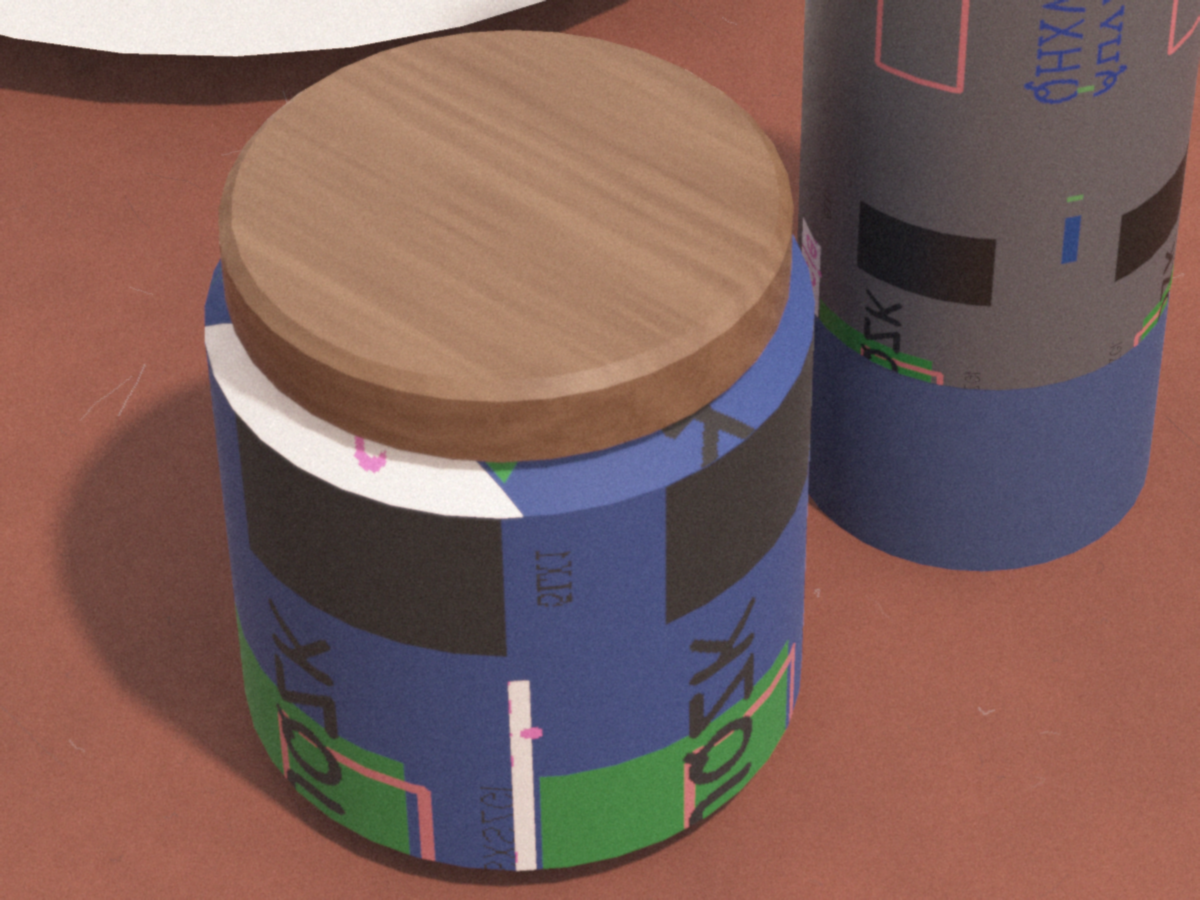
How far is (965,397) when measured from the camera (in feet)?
1.891

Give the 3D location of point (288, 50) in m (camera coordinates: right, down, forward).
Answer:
(-0.057, -0.073, 0.677)

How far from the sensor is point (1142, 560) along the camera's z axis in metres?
0.604

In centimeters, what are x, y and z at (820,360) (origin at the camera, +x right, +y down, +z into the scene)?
(3.5, -1.4, 59.2)

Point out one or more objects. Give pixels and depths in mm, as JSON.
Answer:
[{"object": "jar", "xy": [514, 445], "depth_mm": 495}]

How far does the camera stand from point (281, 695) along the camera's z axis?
21.63 inches

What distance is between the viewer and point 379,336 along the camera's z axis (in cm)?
49.6

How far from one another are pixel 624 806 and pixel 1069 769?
7.4cm

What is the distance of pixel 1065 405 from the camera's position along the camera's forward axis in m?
0.580

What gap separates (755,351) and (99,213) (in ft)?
0.652

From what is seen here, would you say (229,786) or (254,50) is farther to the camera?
(254,50)

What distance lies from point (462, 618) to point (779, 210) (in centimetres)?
7.2

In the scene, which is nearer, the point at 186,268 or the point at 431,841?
the point at 431,841

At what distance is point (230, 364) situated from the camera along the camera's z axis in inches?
20.44

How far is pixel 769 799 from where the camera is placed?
567 mm

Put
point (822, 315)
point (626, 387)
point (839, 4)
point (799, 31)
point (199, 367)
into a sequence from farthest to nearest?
1. point (799, 31)
2. point (199, 367)
3. point (822, 315)
4. point (839, 4)
5. point (626, 387)

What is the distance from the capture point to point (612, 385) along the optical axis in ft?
1.613
